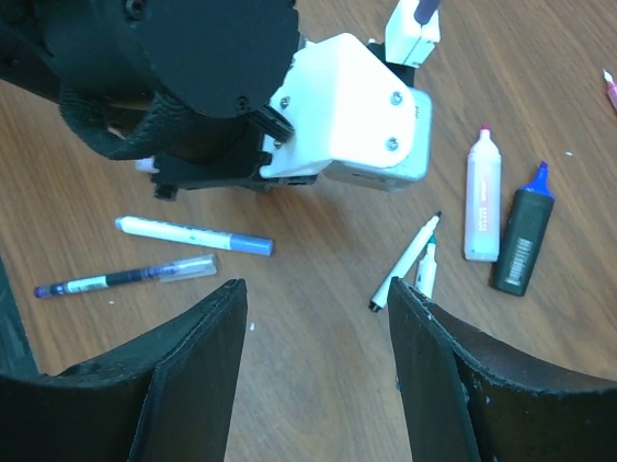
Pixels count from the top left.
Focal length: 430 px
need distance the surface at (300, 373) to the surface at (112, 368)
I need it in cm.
24.7 cm
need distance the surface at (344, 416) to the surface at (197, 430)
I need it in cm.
22.9 cm
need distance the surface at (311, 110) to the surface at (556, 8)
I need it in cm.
28.8 cm
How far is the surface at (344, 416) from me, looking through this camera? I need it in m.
0.298 m
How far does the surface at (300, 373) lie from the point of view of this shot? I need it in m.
0.307 m
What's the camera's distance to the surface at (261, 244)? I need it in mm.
318 mm
